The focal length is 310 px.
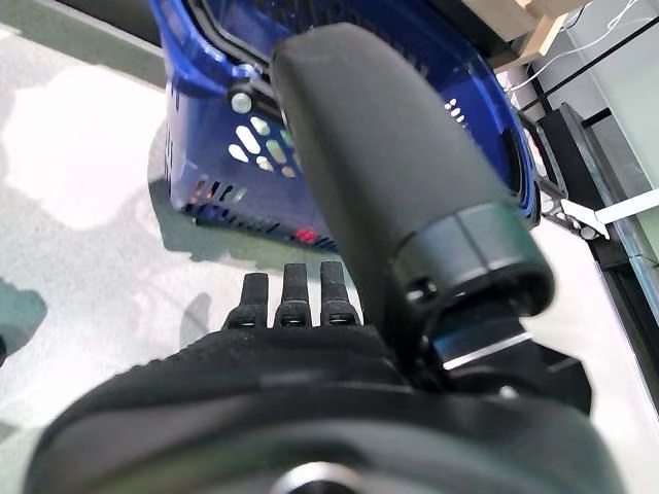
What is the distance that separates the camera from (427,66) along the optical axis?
0.436 m

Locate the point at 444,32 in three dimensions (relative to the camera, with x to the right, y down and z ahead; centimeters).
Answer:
(15.5, -27.2, 40.8)

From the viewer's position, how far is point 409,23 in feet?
1.294

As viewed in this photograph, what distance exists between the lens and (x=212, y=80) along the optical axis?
7.44 inches

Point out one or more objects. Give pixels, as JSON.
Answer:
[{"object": "basket", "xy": [268, 155]}]

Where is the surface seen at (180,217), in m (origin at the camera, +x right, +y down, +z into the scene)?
(-0.182, -0.029, 0.394)

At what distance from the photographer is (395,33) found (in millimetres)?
405

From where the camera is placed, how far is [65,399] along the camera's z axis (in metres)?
0.281

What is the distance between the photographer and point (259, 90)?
18.8 centimetres

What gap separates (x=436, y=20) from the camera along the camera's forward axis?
15.72 inches

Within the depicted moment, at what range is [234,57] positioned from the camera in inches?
7.31
